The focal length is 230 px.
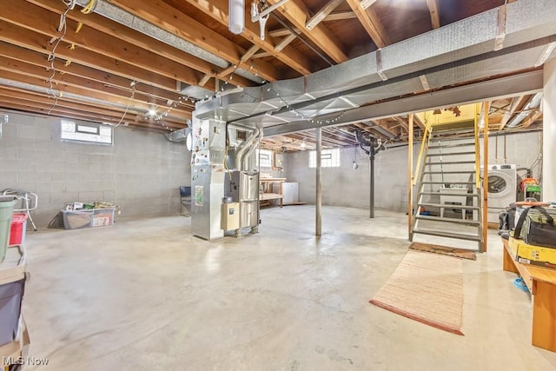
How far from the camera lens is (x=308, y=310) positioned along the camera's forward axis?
75.2 inches

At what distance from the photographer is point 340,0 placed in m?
1.66

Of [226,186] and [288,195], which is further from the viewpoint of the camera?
[288,195]

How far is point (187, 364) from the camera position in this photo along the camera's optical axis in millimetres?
1346

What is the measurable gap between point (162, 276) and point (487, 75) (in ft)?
12.5

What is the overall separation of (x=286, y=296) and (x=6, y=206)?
193 centimetres

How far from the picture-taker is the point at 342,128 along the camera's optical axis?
5.80m

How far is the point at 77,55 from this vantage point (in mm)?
2531

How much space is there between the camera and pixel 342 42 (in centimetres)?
239

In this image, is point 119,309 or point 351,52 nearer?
point 119,309

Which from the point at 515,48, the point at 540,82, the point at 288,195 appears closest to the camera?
the point at 515,48

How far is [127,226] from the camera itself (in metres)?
5.20

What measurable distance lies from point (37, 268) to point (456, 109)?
7.02 m

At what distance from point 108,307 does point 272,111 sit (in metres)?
3.13

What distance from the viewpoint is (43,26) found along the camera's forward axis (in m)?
2.02

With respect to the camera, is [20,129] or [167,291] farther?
[20,129]

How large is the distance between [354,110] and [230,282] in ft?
10.8

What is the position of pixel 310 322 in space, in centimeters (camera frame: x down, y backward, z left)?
(103, -175, -24)

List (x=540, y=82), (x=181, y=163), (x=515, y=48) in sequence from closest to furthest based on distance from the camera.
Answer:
(x=515, y=48) → (x=540, y=82) → (x=181, y=163)

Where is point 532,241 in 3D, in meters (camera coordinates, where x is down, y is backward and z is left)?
(0.41, -1.71, -1.86)

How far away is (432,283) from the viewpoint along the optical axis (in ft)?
7.88

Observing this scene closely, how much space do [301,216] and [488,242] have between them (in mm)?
3930

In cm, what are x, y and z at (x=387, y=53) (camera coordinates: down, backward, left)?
(-116, -205, -96)
